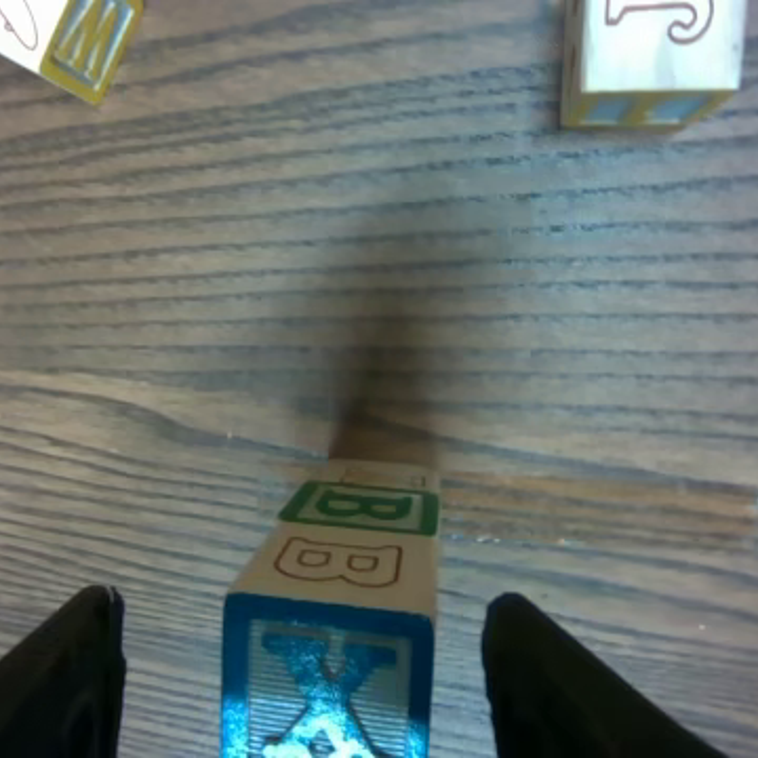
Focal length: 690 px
The move that takes the tool tip to the blue H-marked wooden cube near (331, 603), in its own frame, is 0.1in right, 0.2in up and 0.0in back.
